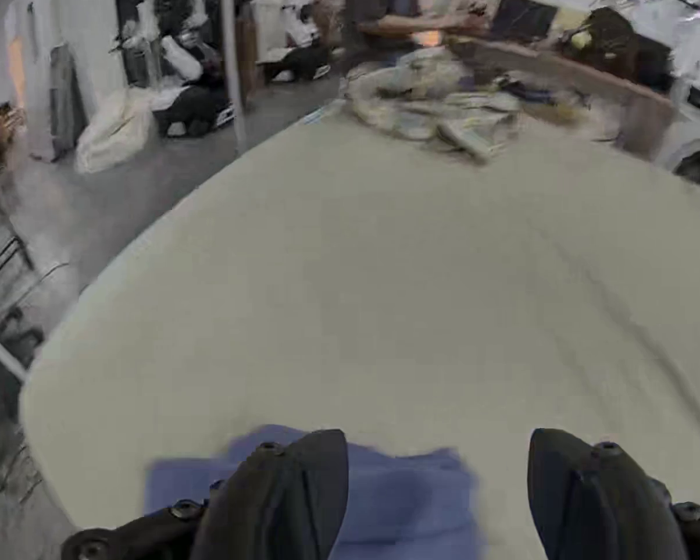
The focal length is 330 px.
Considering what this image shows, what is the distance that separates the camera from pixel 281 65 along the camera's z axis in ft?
9.326

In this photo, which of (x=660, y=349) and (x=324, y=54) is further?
(x=324, y=54)

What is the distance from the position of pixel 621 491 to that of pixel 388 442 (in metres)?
0.204

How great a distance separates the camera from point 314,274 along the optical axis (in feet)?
1.185

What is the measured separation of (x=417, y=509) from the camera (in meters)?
0.151

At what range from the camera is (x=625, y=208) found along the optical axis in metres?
0.450

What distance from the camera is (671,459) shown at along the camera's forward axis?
17.3cm

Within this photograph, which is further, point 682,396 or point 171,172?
point 171,172

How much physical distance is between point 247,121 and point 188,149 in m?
0.527

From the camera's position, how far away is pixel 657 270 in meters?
0.338

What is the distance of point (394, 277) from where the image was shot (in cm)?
35.3

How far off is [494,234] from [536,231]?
6.8 centimetres

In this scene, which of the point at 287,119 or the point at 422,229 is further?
the point at 287,119

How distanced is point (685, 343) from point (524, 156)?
1.525 feet

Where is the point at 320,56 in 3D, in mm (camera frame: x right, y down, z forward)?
(-405, -2130, 2759)

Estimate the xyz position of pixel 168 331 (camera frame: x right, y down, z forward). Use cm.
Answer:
(-19.4, 5.2, 32.0)

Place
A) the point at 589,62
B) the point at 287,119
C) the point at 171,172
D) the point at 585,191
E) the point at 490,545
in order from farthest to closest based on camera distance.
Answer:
the point at 287,119
the point at 171,172
the point at 589,62
the point at 585,191
the point at 490,545

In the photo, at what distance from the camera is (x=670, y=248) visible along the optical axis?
0.371 meters

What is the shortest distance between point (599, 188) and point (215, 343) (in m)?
0.680

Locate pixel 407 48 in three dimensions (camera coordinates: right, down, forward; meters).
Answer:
(0.189, -0.988, 1.182)

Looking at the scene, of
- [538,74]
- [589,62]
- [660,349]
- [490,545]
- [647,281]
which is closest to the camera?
[490,545]

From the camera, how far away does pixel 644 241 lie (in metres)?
0.385

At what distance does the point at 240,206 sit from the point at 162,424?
30.5cm
